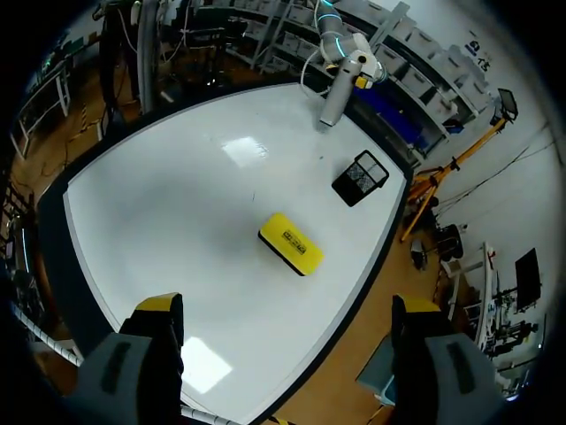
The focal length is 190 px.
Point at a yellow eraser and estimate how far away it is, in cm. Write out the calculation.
Pixel: (279, 234)
Endpoints: (267, 222), (316, 268)
Size in pixels = √((316 − 267)² + (268 − 222)²) = 67 px
Real size ≈ 10.9 cm
Depth = focal length × real size ÷ size in pixels = 190 × 10.9 ÷ 67 = 30.9 cm
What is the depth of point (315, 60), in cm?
159.0
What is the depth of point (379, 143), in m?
0.635
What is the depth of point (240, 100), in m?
0.449
